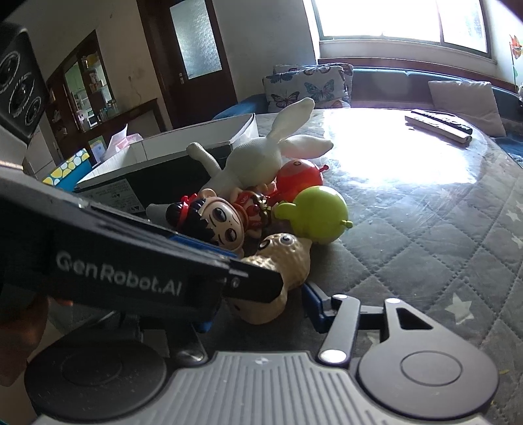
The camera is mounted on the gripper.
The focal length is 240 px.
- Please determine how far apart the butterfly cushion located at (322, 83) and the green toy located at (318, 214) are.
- My estimate is 161.4 cm.
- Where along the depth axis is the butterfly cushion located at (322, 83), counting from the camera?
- Roughly 141.6 cm from the viewpoint.
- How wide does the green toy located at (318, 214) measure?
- Probably around 4.8 cm.
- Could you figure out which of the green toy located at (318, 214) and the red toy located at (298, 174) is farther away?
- The red toy is deeper.
